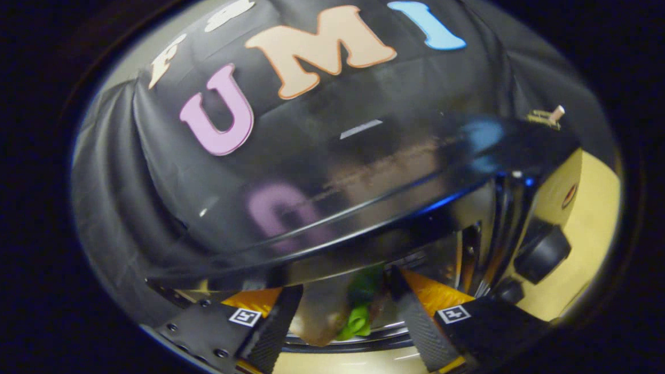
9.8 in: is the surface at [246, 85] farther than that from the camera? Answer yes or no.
Yes.
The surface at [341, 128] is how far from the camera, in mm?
481 mm.
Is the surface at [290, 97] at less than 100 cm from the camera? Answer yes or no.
Yes.
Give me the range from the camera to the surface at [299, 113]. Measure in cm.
46 cm.
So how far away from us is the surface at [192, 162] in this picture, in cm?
55 cm.
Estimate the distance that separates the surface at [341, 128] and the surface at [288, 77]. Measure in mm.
223 mm.
